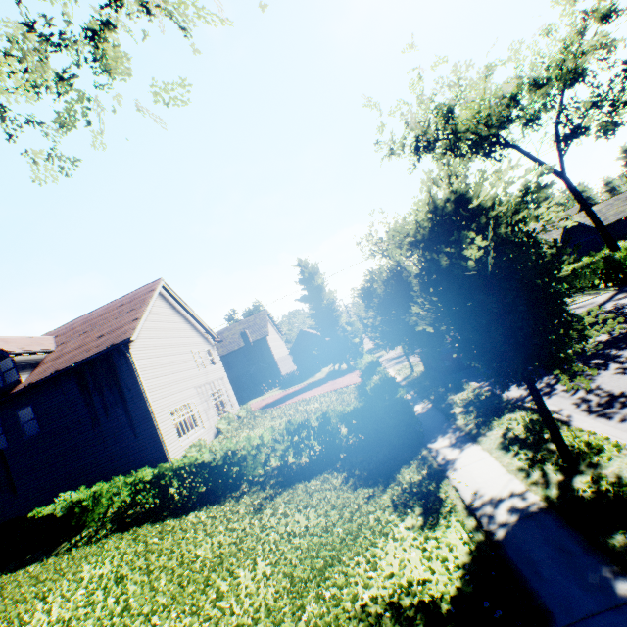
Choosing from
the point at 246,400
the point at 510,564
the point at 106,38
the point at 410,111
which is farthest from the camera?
the point at 246,400

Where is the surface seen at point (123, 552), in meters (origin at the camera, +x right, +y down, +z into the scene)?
(-5.42, 6.82, 8.96)

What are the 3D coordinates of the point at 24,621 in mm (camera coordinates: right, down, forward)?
(-6558, 6980, 7102)

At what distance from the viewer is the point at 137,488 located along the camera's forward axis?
11.6 meters

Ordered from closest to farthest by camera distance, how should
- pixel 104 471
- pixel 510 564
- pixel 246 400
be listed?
pixel 510 564 → pixel 104 471 → pixel 246 400

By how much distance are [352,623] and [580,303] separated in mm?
22046

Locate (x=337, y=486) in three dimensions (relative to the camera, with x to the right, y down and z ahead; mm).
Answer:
(671, 4830, 8758)

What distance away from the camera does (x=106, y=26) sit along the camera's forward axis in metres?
9.24

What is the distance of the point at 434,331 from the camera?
42.5ft

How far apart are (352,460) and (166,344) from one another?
14.2 meters

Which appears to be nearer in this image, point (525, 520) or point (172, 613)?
point (525, 520)

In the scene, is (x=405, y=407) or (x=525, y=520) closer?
(x=525, y=520)

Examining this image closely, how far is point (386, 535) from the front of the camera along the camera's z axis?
246 inches

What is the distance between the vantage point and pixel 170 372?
18.7 meters

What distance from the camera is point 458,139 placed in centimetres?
2438

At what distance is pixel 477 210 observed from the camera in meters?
6.55

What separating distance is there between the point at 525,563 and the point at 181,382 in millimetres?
18579

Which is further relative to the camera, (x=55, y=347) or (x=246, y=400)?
(x=246, y=400)

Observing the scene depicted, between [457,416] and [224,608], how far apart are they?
8.26 meters

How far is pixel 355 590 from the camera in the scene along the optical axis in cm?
523

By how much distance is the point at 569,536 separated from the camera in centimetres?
464

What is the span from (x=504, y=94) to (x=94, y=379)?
31.5m

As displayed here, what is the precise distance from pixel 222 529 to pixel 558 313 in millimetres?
9338
